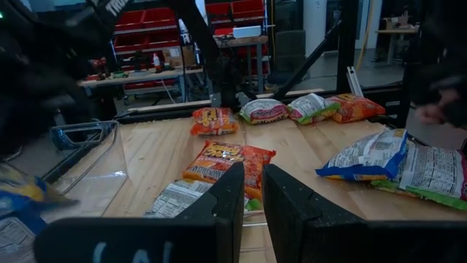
width (the orange-red packet at (214, 119)): 10.6 cm
nearer of the blue packet at (367, 161) and the orange-red packet at (214, 119): The blue packet
